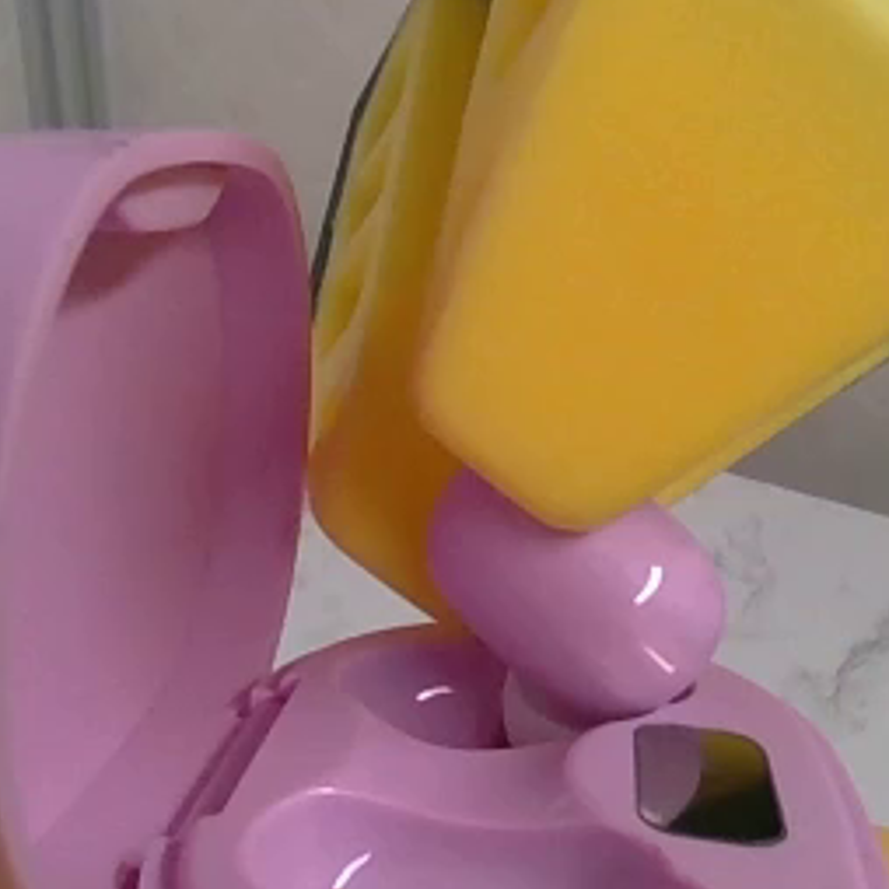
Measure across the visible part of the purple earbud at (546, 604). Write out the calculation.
True size ~ 1.8 cm
Endpoints: (438, 586), (718, 633)
Apparent size = sqrt((718 - 438)**2 + (633 - 586)**2) = 284 px
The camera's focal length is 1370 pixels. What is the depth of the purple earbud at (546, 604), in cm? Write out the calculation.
Depth = focal length * true size / apparent size = 1370 * 1.8 / 284 = 8.7 cm
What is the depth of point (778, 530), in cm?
70.0
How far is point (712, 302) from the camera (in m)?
0.08
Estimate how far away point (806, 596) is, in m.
0.66
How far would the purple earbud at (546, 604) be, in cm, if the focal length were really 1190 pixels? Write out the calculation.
Depth = focal length * true size / apparent size = 1190 * 1.8 / 284 = 7.5 cm
